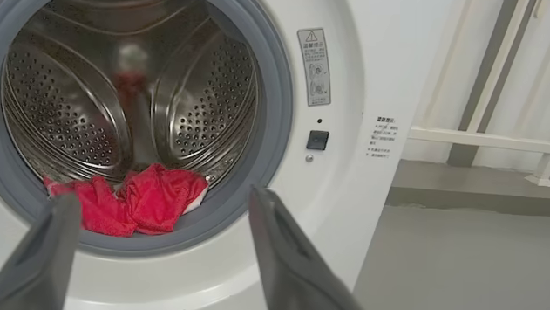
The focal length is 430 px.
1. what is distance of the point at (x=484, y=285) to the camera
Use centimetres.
121.5
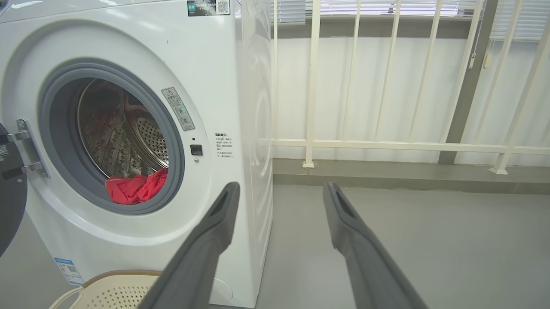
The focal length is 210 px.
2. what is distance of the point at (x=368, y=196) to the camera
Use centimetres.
113.3
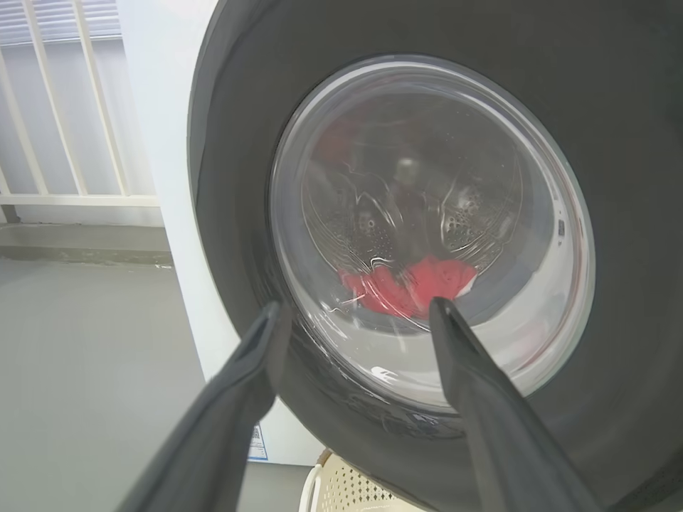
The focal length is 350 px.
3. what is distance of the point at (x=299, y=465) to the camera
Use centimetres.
58.9
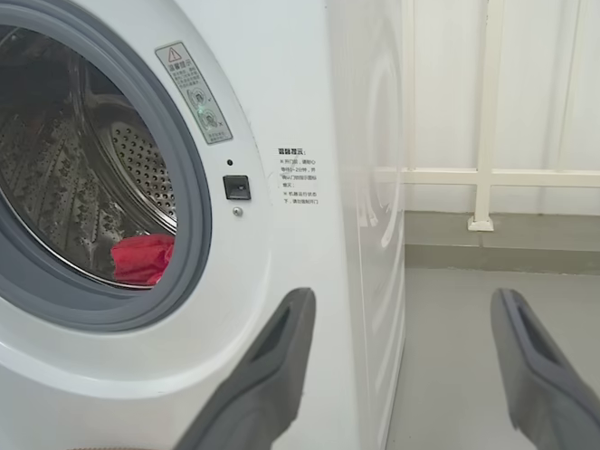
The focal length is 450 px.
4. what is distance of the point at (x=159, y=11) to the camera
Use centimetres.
37.1
